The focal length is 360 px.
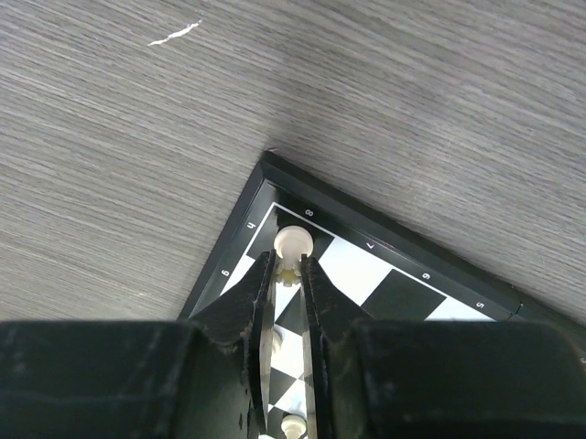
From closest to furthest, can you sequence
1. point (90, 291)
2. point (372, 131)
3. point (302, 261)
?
point (302, 261), point (372, 131), point (90, 291)

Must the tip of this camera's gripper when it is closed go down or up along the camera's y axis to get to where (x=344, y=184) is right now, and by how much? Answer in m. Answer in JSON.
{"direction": "up", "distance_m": 0.034}

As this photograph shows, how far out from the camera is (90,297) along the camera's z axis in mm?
225

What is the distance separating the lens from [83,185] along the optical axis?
0.187m

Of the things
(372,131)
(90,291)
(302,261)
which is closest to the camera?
(302,261)

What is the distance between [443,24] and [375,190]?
0.072 metres

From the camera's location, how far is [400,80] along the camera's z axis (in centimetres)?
14.5

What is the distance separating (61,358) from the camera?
32mm

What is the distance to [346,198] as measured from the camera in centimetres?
16.6

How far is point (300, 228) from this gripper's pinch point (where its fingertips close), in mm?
20

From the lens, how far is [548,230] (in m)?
0.167

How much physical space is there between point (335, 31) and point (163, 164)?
10.0 centimetres

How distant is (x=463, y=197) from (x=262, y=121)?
0.098 meters

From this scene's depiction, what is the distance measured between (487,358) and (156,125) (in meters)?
0.167

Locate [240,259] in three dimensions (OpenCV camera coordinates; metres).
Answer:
(-0.026, 0.020, 0.176)

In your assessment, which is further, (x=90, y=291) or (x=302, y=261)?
(x=90, y=291)

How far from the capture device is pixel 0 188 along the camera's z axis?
194 mm

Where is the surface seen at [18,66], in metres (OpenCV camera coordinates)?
(-0.125, -0.070, 0.162)

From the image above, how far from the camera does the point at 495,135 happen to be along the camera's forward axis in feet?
0.494

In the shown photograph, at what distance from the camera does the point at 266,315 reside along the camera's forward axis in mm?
104

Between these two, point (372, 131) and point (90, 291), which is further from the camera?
point (90, 291)

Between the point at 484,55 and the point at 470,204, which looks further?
the point at 470,204

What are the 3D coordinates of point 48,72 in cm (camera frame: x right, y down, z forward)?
(-11.2, -6.7, 16.1)

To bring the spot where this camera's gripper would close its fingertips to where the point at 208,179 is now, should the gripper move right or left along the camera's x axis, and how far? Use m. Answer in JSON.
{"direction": "left", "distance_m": 0.040}

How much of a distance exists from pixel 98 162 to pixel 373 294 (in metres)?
0.152

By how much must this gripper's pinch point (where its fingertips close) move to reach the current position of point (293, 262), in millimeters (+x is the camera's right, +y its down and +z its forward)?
(2, 0, -2)

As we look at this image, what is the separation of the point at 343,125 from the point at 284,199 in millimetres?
41
